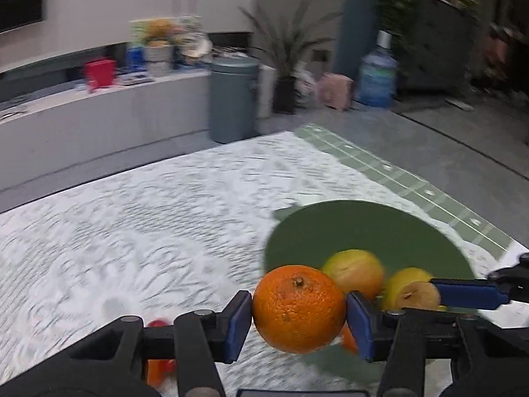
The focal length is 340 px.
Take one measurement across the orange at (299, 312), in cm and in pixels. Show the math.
True span ≈ 3.9 cm
Endpoints: (299, 265), (299, 353)
Span in the image = 353 − 265 = 88 px
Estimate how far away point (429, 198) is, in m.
0.55
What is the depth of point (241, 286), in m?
0.35
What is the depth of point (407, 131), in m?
2.04
